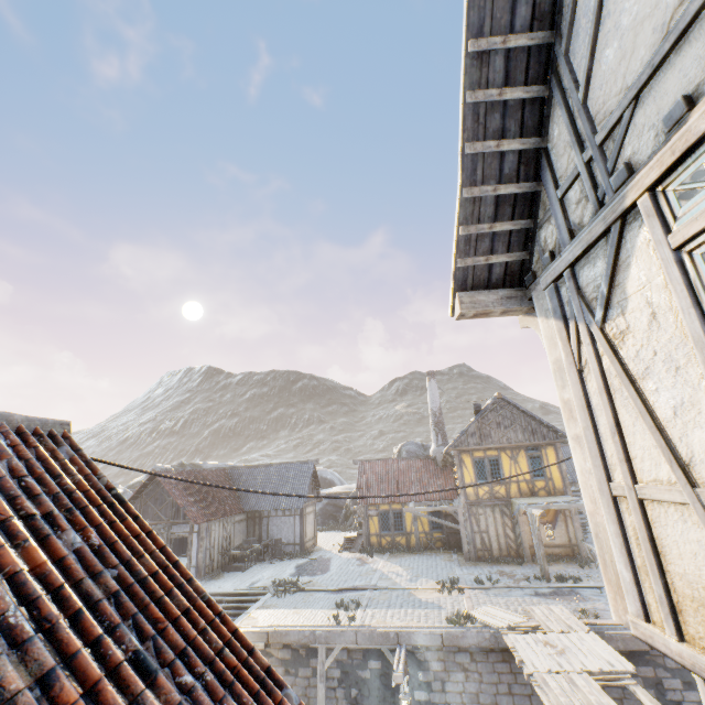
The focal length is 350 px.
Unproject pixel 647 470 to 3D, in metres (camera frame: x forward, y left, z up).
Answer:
(2.45, -2.05, -0.82)

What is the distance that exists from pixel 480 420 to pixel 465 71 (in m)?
20.1

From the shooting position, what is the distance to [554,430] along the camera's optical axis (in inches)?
779

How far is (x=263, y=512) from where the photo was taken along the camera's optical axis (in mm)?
24984

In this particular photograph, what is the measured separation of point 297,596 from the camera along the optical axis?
52.3 ft

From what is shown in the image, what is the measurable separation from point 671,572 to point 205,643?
3510 mm

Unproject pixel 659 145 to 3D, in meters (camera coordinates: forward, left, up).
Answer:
(2.30, -2.00, 1.35)

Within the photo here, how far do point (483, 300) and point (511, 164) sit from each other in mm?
1405

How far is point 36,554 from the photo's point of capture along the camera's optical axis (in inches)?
97.0

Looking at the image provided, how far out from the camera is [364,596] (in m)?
15.4

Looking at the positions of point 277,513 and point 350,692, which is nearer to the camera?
point 350,692

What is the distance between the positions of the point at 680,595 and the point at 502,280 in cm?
305

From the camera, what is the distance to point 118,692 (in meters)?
2.16

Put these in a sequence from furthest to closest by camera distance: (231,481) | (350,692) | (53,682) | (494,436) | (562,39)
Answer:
(231,481) → (494,436) → (350,692) → (562,39) → (53,682)

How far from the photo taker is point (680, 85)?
6.98 ft

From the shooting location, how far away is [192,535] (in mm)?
20250

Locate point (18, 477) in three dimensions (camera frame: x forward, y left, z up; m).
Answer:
(2.97, 2.81, -1.05)

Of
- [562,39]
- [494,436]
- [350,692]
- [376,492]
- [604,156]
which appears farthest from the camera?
[376,492]

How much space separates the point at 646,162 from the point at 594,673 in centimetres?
1169

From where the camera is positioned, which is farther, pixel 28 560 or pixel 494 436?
pixel 494 436

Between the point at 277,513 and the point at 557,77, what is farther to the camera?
the point at 277,513

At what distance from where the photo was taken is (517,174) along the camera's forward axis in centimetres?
366

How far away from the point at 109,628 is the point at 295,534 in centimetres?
2432
